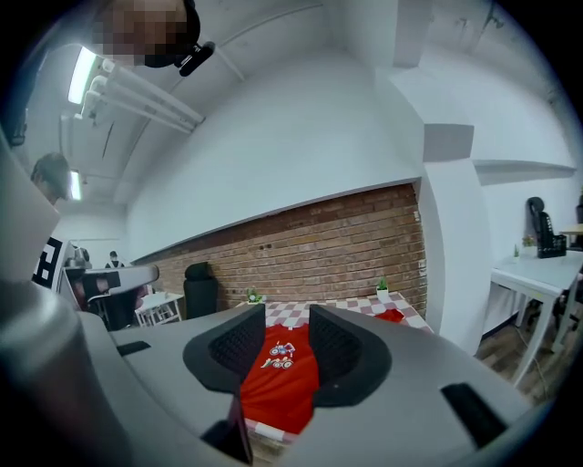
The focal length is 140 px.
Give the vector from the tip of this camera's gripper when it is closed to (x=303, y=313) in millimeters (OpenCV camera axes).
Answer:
(101, 415, 674)

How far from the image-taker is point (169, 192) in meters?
1.36

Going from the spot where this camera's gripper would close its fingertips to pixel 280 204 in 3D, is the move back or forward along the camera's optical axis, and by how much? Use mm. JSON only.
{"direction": "forward", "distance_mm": 750}

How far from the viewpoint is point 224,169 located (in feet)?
3.35

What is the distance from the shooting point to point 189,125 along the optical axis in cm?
113.1

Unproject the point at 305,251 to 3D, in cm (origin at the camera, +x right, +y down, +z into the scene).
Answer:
(11.8, 9.7, 94.6)

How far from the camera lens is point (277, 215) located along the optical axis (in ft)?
3.33

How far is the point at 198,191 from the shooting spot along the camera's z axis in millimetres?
1142

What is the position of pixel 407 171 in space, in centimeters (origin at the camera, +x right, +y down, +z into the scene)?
(67.7, -37.2, 59.1)

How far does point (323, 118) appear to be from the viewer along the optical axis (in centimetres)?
73.8

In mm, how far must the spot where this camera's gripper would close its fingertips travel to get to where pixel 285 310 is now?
869

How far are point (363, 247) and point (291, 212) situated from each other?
0.54 metres

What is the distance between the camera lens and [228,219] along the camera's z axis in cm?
100.9

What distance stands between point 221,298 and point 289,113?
173.4cm

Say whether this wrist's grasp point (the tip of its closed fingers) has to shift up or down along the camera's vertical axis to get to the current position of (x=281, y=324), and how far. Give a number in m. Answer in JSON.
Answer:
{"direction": "down", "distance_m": 0.433}

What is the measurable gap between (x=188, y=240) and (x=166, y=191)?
840 millimetres

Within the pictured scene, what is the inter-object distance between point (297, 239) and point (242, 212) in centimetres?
43.9

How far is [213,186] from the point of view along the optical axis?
106.4cm

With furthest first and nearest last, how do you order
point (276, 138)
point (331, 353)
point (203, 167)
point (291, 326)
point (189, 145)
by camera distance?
point (189, 145) > point (203, 167) > point (276, 138) > point (291, 326) > point (331, 353)

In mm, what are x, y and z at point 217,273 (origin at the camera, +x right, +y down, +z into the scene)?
(-706, 354, 1247)

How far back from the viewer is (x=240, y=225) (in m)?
1.13

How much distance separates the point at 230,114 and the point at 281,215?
1.17 meters

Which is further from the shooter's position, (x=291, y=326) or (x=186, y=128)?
(x=186, y=128)

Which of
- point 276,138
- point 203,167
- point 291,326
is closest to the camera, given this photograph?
point 291,326

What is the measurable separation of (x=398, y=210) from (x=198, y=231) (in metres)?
1.60

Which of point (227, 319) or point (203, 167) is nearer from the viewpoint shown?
point (227, 319)

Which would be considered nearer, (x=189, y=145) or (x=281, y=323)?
(x=281, y=323)
